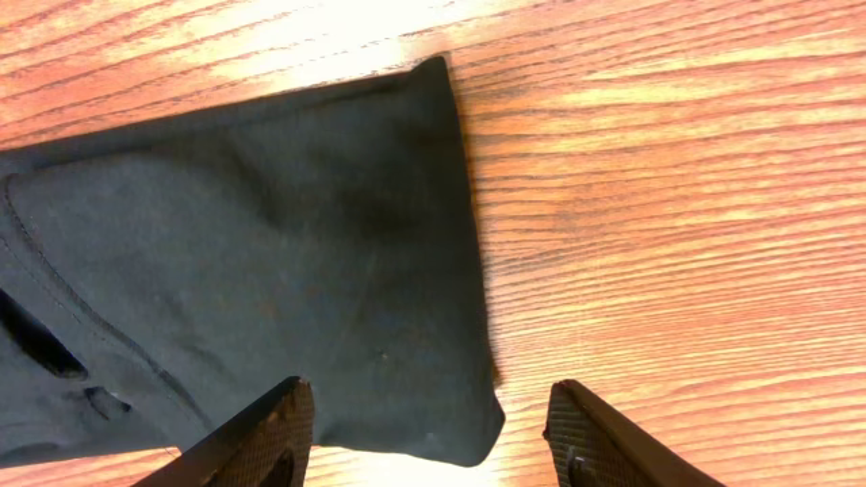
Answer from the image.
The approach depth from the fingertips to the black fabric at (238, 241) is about 9.9 centimetres.
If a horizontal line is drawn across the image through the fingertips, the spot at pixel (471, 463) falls below it.
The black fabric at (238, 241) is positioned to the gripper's left.
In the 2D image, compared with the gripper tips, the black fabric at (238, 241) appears higher.
